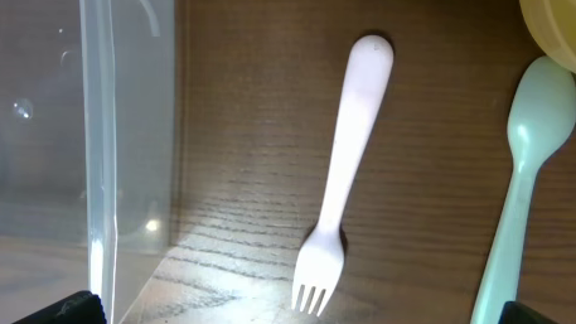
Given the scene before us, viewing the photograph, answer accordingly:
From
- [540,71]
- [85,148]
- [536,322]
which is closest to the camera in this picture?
[536,322]

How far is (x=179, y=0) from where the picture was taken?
21.2 cm

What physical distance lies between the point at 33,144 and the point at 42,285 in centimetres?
8.8

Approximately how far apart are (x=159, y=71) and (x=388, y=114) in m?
0.123

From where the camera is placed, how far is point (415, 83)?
21.0cm

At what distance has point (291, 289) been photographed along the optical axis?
0.777ft

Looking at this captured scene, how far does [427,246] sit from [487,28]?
0.117 metres

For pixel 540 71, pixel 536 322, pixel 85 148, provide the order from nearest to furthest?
pixel 536 322 → pixel 540 71 → pixel 85 148

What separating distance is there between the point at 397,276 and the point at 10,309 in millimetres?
241

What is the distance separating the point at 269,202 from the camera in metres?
0.228

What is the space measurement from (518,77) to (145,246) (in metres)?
0.223

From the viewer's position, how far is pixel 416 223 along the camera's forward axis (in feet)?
0.732

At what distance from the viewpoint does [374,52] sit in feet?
0.661

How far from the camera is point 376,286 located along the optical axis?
23.2cm

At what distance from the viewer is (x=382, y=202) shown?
0.222 m

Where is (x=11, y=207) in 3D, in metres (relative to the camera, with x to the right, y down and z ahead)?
(-0.163, 0.027, 0.241)

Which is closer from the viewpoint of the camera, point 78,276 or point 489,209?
point 489,209

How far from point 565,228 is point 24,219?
1.011ft

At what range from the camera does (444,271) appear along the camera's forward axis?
22.7cm

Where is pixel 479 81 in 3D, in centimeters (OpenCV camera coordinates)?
(9.7, -4.1, 20.7)

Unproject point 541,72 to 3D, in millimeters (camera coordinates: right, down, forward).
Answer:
(125, -44, 201)

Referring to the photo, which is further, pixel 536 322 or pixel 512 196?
pixel 512 196
